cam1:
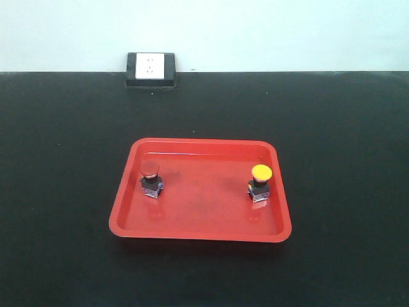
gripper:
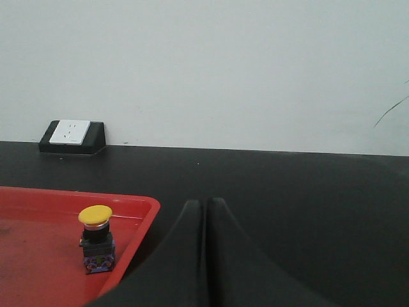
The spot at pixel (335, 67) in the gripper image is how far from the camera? 808mm.
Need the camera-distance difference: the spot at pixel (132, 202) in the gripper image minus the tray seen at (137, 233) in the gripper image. 97mm.
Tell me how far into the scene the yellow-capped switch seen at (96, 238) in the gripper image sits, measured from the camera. 383mm.
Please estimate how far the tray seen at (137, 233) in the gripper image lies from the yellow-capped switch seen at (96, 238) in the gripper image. 58mm.
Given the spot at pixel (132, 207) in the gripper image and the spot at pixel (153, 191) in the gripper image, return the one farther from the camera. The spot at pixel (153, 191) in the gripper image.
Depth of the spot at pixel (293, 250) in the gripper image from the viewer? 448mm.
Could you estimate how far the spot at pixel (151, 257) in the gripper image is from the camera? 79mm.
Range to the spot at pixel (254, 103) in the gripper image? 853mm.
